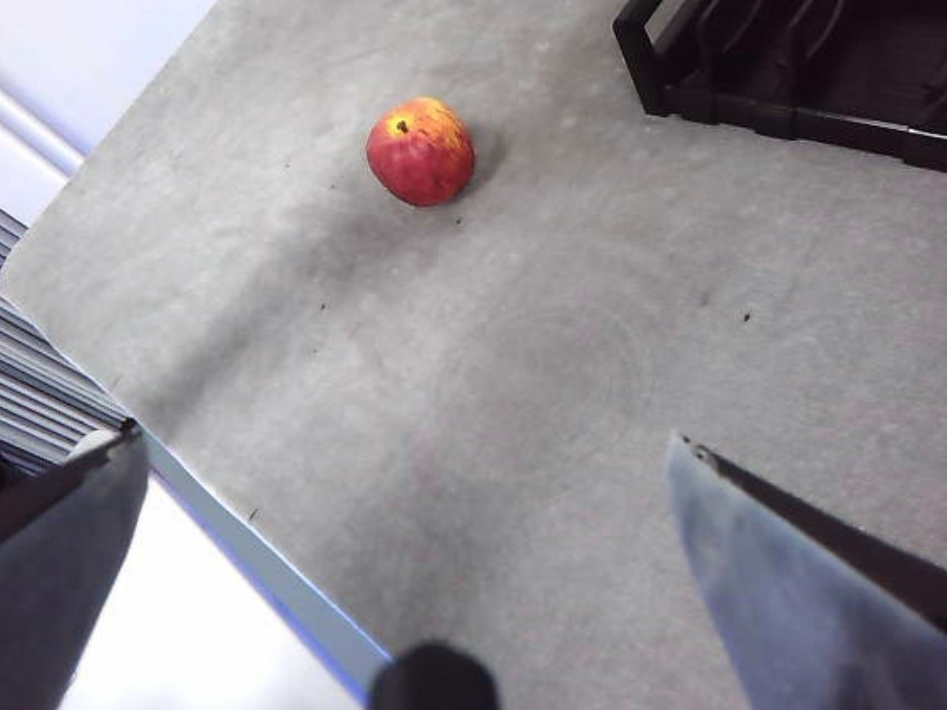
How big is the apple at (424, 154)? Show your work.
Real size ≈ 7.4 cm
Endpoints: (386, 116), (459, 189)
Size in the image = √((459 − 386)² + (189 − 116)²) = 103 px
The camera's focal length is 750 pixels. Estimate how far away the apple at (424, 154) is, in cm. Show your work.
Depth = focal length × real size / size in the image = 750 × 7.4 / 103 = 53.9 cm
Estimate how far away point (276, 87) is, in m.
0.76
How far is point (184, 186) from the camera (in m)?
0.75
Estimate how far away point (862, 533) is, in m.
0.09
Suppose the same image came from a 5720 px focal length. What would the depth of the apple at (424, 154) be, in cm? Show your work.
Depth = focal length × real size / size in the image = 5720 × 7.4 / 103 = 411.0 cm
